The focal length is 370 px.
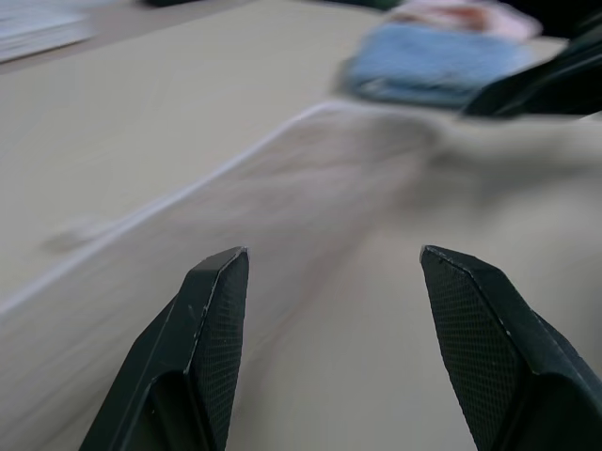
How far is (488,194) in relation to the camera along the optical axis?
239 millimetres

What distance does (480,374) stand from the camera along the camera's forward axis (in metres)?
0.071

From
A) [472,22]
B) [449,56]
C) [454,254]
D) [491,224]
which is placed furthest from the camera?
[472,22]

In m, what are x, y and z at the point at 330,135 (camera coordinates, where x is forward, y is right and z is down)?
(0.286, 0.023, -0.070)

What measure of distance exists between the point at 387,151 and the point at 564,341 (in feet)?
0.737

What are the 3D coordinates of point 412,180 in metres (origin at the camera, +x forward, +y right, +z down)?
(0.246, 0.074, -0.031)

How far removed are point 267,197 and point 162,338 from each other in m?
0.163

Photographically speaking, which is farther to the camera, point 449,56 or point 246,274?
point 449,56

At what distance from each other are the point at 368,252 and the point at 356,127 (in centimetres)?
14.2

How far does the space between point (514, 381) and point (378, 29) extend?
418mm

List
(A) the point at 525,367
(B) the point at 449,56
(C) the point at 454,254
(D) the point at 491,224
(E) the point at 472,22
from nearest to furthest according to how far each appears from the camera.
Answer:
(A) the point at 525,367
(C) the point at 454,254
(D) the point at 491,224
(B) the point at 449,56
(E) the point at 472,22

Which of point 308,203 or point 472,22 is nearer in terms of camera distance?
point 308,203

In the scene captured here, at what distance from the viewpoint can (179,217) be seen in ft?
0.668

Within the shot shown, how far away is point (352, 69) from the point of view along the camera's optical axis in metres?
0.345

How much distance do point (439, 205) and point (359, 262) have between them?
77 millimetres

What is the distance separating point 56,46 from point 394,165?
1.443ft

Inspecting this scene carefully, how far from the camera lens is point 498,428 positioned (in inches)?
2.54

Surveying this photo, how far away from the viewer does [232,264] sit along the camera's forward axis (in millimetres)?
86

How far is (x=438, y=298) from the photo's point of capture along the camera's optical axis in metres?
0.094

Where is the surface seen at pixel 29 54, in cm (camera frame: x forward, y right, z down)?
(42.1, -31.2, -19.9)

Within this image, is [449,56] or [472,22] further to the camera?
[472,22]

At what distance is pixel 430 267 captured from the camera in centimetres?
10.0

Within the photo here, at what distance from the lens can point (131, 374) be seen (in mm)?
59
